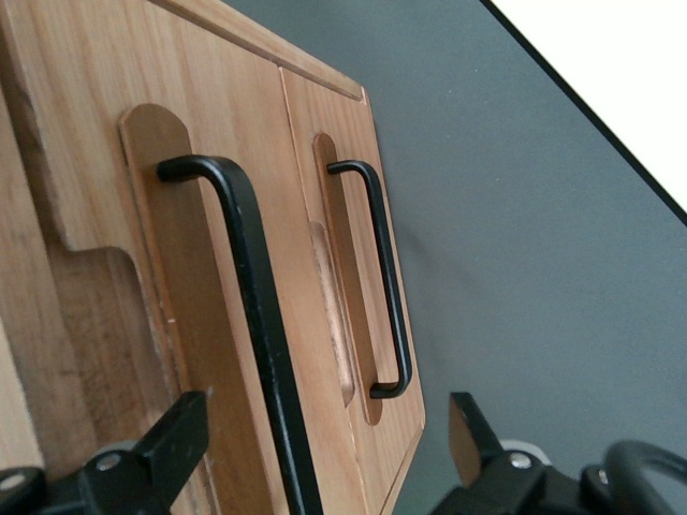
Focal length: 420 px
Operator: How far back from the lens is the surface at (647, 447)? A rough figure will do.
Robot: 10 cm, roughly.
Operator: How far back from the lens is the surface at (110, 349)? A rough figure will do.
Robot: 13 cm, roughly.
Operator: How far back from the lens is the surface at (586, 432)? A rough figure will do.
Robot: 38 cm, roughly.
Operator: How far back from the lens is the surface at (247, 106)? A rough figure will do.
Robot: 21 cm, roughly.
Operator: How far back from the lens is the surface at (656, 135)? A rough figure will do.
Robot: 31 cm, roughly.
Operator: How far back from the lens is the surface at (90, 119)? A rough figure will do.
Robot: 13 cm, roughly.
